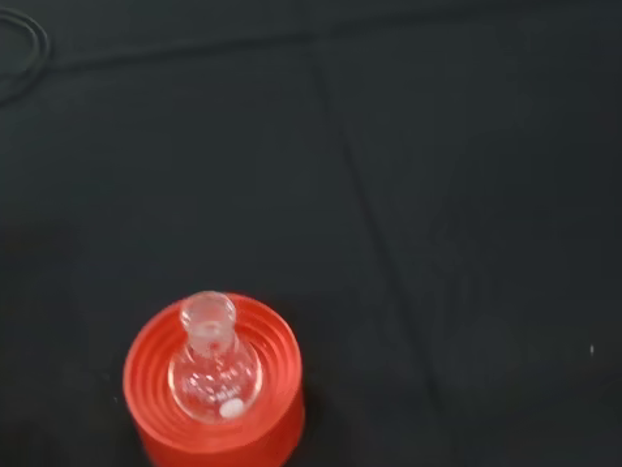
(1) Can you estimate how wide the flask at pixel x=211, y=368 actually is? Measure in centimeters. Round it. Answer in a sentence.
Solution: The width of the flask at pixel x=211, y=368 is 4 cm.
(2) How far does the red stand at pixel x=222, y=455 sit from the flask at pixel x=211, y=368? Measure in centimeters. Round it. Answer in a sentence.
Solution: The segment joining the flask at pixel x=211, y=368 and the red stand at pixel x=222, y=455 has a length of 4 cm.
